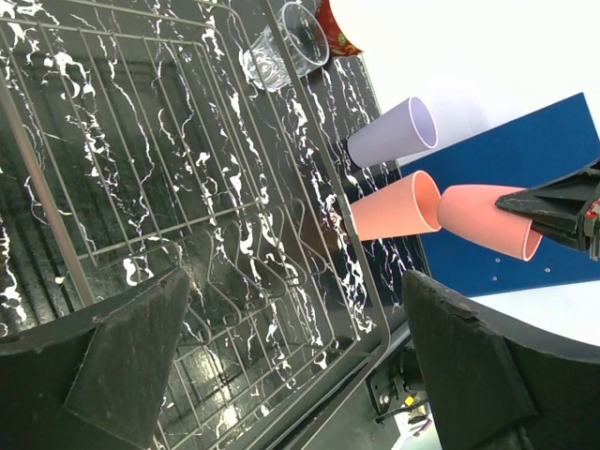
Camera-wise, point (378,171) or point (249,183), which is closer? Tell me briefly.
Looks like point (249,183).
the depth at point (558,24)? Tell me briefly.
0.616 m.
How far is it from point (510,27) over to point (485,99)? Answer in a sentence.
I'd say 0.127 m.
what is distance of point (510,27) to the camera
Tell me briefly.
Estimated at 0.658 m.
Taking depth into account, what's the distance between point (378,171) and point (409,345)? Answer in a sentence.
It comes to 0.313 m.
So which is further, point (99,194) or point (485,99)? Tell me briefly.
Point (485,99).
